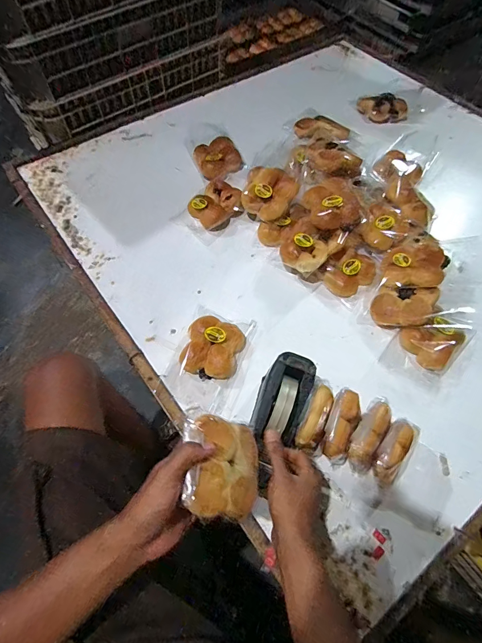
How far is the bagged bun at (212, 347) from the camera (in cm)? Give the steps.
Edges: (222, 321), (200, 378)
Actual span ~ 11.6 cm
Apparent span = sqrt((222 - 200)**2 + (378 - 321)**2) = 61 px
Focal length ~ 360 px
Distance = focal length * actual span / apparent span = 360 * 11.6 / 61 = 68.5 cm
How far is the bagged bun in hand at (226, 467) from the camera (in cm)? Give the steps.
Edges: (210, 414), (210, 520)
Actual span ~ 12.3 cm
Apparent span = 520 - 414 = 106 px
Distance = focal length * actual span / apparent span = 360 * 12.3 / 106 = 41.8 cm
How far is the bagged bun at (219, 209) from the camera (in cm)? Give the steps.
Edges: (200, 224), (240, 189)
Actual span ~ 12.3 cm
Apparent span = sqrt((240 - 200)**2 + (224 - 189)**2) = 53 px
Distance = focal length * actual span / apparent span = 360 * 12.3 / 53 = 83.5 cm
